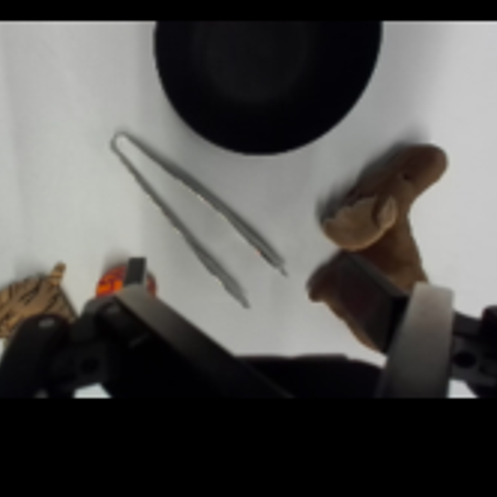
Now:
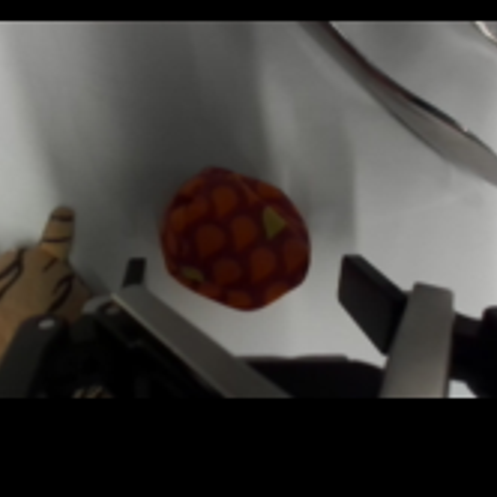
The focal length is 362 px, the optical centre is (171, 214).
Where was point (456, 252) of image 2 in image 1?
[230, 320]
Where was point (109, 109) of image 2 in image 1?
[87, 230]
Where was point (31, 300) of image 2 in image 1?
[40, 303]
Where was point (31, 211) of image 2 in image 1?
[47, 261]
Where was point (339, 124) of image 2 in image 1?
[182, 257]
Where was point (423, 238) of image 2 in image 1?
[215, 310]
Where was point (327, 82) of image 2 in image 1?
[179, 240]
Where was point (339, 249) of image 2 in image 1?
[177, 307]
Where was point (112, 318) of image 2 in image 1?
on the gripper
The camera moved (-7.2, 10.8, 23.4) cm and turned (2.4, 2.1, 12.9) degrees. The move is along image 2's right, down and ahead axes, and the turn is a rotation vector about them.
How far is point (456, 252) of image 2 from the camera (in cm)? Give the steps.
In image 1: (230, 320)
Lens distortion: small
Corrected for the turn = (230, 320) rotated by (-2.4, -2.1, -12.9) degrees = (241, 321)
Parallax in x = 241 - 456 = -215 px
Pixels from centre = 241 - 171 = 70 px
Depth = (focal length * move right - pixels from centre * move ahead) / parallax = (362 * (-7.2) - 70 * 23.4) / (-215) = (-2606.4 - 1638) / (-215) = -4244.4 / (-215) = 19.7 cm
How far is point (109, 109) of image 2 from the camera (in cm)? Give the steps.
In image 1: (87, 230)
Lens distortion: small
Corrected for the turn = (87, 230) rotated by (-2.4, -2.1, -12.9) degrees = (80, 265)
Parallax in y = 265 - 109 = 156 px
Pixels from centre = 265 - 214 = 51 px
Depth = (focal length * move down - pixels from centre * move ahead) / parallax = (362 * 10.8 - 51 * 23.4) / 156 = (3909.6 - 1193.4) / 156 = 2716.2 / 156 = 17.4 cm
